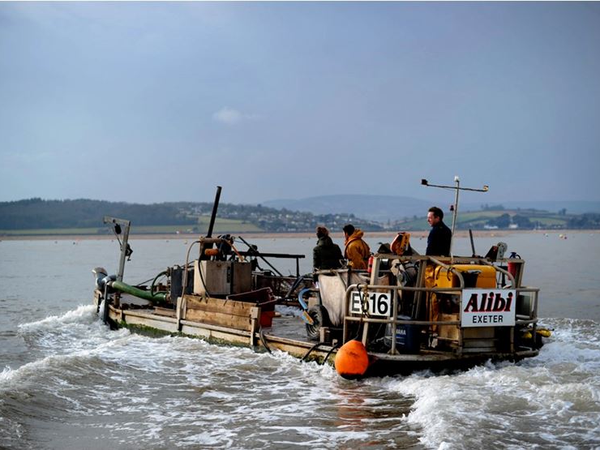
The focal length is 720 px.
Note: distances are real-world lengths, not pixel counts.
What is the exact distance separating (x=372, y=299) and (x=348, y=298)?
472 millimetres

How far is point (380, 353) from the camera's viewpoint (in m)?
11.5

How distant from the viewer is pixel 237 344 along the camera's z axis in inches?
590

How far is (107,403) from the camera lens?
11.3 metres

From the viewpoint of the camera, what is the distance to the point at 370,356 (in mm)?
11405

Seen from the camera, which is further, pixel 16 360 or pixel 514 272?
pixel 16 360

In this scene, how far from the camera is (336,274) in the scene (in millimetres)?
12652

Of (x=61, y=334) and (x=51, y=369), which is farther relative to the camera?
(x=61, y=334)

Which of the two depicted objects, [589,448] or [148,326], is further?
[148,326]

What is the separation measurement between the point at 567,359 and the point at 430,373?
11.1 feet

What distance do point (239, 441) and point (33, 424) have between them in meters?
3.14

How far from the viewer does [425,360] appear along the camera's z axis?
11191mm

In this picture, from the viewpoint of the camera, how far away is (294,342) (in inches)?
526

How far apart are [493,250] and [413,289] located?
2.31 meters

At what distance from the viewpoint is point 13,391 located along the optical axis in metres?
11.6

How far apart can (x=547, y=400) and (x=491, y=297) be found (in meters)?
1.85

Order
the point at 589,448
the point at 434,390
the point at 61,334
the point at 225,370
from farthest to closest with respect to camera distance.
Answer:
the point at 61,334 > the point at 225,370 > the point at 434,390 > the point at 589,448

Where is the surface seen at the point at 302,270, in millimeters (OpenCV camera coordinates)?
(191, 3063, 48189)

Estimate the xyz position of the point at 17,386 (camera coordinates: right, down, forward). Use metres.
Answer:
(-4.75, 2.71, 11.99)

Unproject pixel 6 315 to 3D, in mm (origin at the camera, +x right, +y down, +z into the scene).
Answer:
(-10703, 3318, 26064)

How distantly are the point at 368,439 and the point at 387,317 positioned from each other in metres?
2.89

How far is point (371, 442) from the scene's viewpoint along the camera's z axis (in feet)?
28.8

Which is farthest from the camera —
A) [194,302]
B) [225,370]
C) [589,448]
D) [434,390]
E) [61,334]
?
[61,334]
